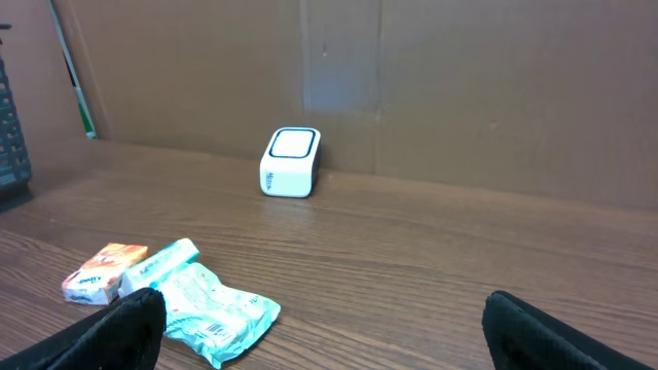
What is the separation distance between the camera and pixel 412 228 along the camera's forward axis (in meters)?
0.475

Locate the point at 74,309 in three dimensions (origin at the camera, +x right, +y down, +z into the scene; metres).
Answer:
(-0.264, 0.133, 0.346)

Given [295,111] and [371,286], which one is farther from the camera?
[295,111]

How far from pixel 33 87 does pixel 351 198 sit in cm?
91.6

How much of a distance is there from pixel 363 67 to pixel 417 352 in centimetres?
45.8

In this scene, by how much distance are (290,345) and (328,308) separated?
5.6 cm

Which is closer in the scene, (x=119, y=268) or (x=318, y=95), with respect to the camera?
(x=119, y=268)

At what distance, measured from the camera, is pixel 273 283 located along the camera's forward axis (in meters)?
0.377

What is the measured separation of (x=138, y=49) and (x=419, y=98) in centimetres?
65.0

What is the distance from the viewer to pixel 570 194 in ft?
1.775

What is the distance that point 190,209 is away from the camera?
54.0cm

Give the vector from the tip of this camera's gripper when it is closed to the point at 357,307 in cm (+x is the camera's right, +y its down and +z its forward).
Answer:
(3.2, 9.2, 24.6)

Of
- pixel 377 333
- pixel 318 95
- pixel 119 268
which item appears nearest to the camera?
pixel 377 333

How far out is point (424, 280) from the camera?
0.378 m

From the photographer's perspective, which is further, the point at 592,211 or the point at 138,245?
the point at 592,211

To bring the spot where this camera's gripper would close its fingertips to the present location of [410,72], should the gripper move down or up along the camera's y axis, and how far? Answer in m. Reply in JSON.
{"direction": "up", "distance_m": 0.222}

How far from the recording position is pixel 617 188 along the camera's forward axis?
1.684 ft

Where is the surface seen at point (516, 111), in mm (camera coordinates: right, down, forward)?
(301, -114, 523)

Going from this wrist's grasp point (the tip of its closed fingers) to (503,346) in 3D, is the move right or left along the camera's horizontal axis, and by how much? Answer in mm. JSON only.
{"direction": "right", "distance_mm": 46}

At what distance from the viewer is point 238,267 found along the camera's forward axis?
0.403m

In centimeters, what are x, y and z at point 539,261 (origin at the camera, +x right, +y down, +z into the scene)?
(26.0, 9.5, 40.3)

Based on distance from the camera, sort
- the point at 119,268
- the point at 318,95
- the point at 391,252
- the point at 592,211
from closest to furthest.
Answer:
1. the point at 119,268
2. the point at 391,252
3. the point at 592,211
4. the point at 318,95

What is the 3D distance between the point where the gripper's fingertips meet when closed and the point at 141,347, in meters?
0.049

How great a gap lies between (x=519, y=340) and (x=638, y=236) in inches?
20.72

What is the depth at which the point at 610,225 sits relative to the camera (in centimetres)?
47.2

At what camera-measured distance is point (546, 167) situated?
1.763 feet

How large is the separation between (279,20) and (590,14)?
1.567ft
